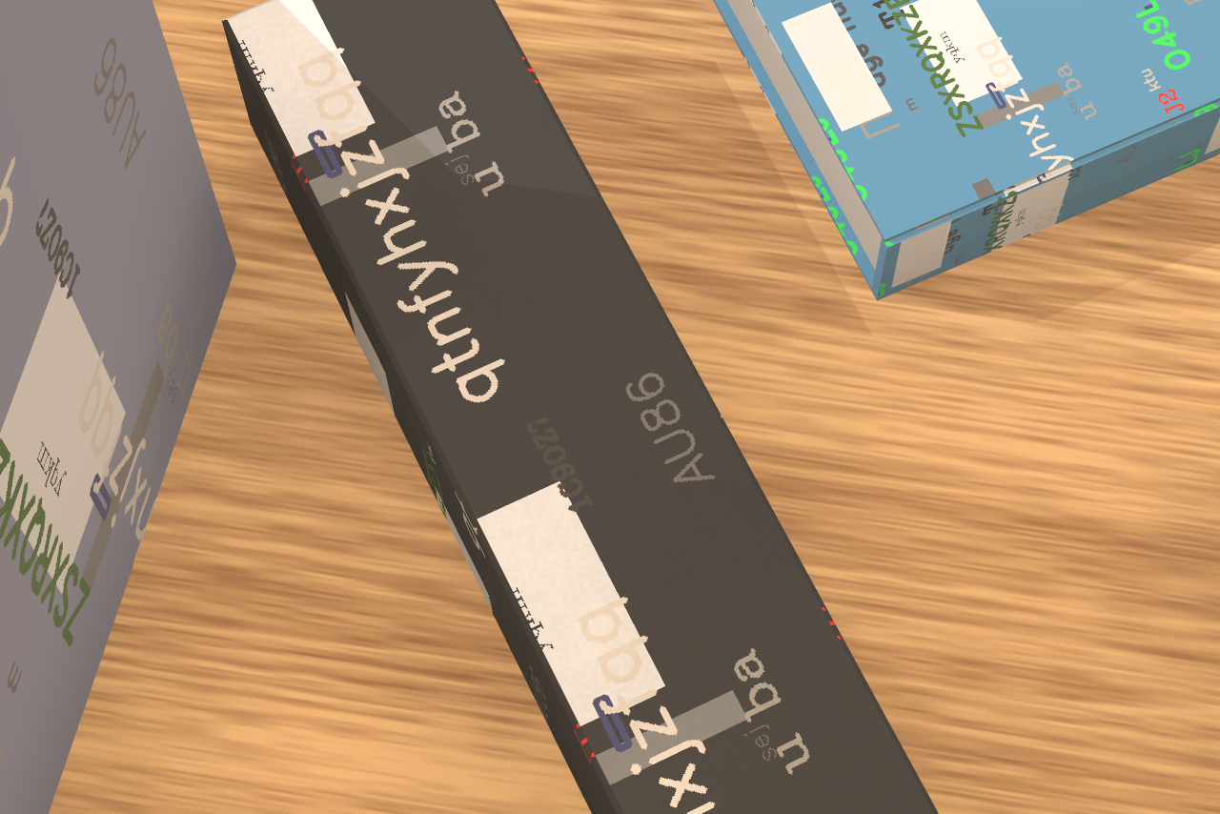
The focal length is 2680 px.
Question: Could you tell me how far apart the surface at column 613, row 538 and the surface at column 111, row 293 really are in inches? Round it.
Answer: 3

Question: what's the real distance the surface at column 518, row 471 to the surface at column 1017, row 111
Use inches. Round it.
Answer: 4

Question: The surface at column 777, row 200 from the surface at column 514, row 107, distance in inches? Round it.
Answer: 2

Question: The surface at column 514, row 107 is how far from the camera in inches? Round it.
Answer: 17

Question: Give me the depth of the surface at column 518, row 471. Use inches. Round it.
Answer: 16

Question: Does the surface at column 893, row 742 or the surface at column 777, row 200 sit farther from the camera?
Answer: surface at column 777, row 200

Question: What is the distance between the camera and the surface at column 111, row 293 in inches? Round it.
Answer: 15

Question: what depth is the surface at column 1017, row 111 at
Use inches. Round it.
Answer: 17

